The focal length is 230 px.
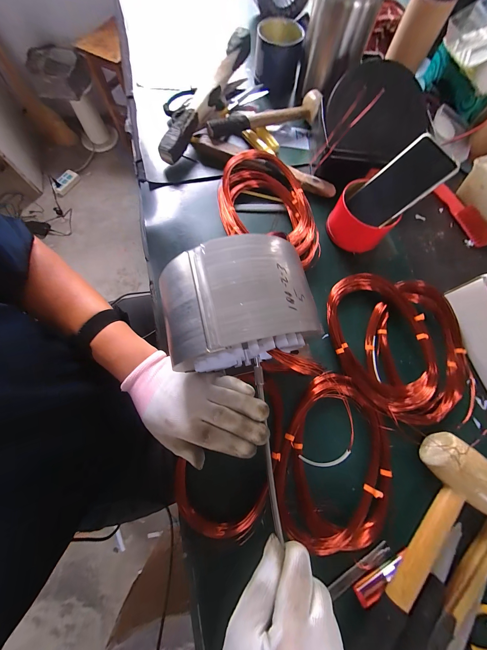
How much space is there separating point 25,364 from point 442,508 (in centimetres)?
49.6

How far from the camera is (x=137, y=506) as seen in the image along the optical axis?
0.424 metres

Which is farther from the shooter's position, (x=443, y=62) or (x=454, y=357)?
(x=443, y=62)

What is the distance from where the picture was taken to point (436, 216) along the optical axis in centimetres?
47.2

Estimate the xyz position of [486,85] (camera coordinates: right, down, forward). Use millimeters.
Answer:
(527, -520, 495)

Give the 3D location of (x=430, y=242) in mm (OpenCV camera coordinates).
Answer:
(372, -165, 454)

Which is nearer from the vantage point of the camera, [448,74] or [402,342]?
[402,342]

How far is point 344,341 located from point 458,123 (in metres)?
0.603

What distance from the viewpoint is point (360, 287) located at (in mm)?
387

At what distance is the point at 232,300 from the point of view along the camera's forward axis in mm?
171

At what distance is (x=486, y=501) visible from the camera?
281 millimetres

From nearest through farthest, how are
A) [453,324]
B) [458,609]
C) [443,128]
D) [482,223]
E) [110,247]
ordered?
[458,609] < [453,324] < [482,223] < [443,128] < [110,247]

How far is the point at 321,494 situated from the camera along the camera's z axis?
0.316m

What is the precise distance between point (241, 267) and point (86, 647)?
1.574 m

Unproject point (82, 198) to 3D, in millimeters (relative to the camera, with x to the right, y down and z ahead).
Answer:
(-989, -777, 1398)

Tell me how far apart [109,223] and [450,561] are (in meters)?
1.739

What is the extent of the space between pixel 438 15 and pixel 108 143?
5.864 ft

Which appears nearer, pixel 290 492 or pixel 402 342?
pixel 290 492

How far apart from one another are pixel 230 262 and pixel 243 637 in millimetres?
274

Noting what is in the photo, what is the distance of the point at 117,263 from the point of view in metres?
1.244

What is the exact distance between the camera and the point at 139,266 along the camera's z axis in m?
1.228

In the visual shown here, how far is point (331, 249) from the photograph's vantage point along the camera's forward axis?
1.456 feet

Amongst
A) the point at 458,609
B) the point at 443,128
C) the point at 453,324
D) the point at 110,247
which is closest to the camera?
the point at 458,609
